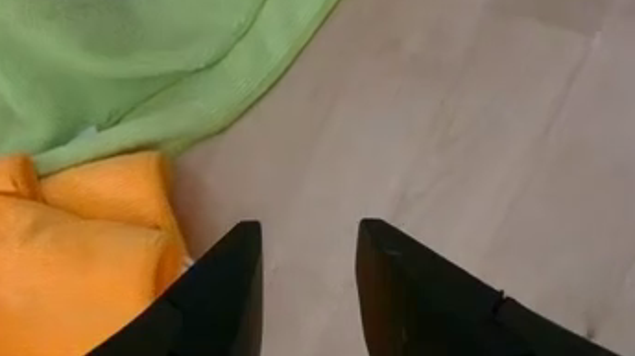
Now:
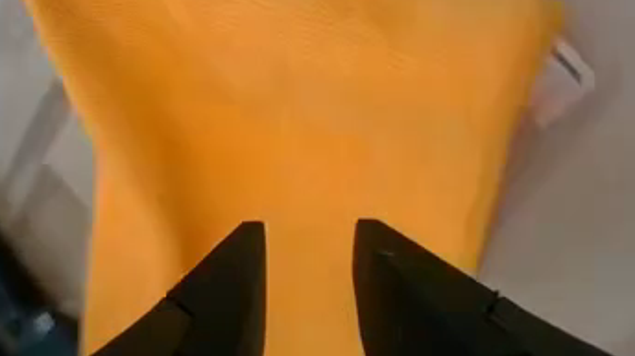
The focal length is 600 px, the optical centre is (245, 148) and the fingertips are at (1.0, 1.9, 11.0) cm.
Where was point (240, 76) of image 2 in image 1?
[3, 297]
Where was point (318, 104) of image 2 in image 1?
[52, 312]
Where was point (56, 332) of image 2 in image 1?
out of view
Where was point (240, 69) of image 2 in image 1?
[7, 295]
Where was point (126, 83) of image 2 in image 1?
out of view
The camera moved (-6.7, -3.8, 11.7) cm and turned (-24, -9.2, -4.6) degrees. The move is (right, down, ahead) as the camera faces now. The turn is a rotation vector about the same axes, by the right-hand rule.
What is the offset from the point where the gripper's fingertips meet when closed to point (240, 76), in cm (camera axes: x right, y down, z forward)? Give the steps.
In image 1: (3, 297)
Lens distortion: small
With the camera's turn undone = (3, 297) rotated by (24, 9.2, 4.6) degrees = (111, 25)
Shift in x = 111 − 240 = -129 px
Pixels from centre = 111 − 245 = -134 px
Depth = (focal length × move right − pixels from centre × move ahead) / shift = (600 × (-6.7) − (-134) × 11.7) / (-129) = (-4020 − (-1567.8)) / (-129) = -2452.2 / (-129) = 19.0 cm
Right of the camera = (x − centre x) × depth / focal length = (240 − 245) × 19.0 / 600 = -0.2 cm
Down from the camera = (y − centre y) × depth / focal length = (76 − 148) × 19.0 / 600 = -2.3 cm
Offset = (right, down, depth) − fingertips = (-0.2, -2.3, 19.0) − (1.0, 1.9, 11.0) = (-1.2, -4.2, 8.0) cm
Between the fingers? no
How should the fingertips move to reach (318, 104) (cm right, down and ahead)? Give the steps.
In image 1: (52, 312)
Lens distortion: small
With the camera's turn undone = (52, 312) rotated by (24, 9.2, 4.6) degrees = (156, 43)
Shift in x = 156 − 318 = -162 px
Pixels from centre = 156 − 245 = -89 px
Depth = (focal length × move right − pixels from centre × move ahead) / shift = (600 × (-6.7) − (-89) × 11.7) / (-162) = (-4020 − (-1041.3)) / (-162) = -2978.7 / (-162) = 18.4 cm
Right of the camera = (x − centre x) × depth / focal length = (318 − 245) × 18.4 / 600 = 2.2 cm
Down from the camera = (y − centre y) × depth / focal length = (104 − 148) × 18.4 / 600 = -1.3 cm
Offset = (right, down, depth) − fingertips = (2.2, -1.3, 18.4) − (1.0, 1.9, 11.0) = (1.2, -3.2, 7.4) cm
Between the fingers? no
